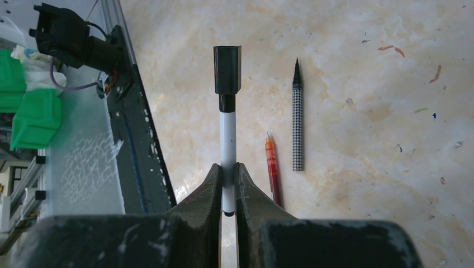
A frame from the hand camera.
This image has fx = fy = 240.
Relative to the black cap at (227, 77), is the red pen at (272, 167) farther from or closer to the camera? Farther.
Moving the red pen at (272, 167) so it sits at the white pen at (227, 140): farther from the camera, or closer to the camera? Closer.
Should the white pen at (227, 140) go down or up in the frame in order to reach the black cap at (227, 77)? Up.
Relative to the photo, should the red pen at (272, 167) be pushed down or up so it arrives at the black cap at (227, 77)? Up.
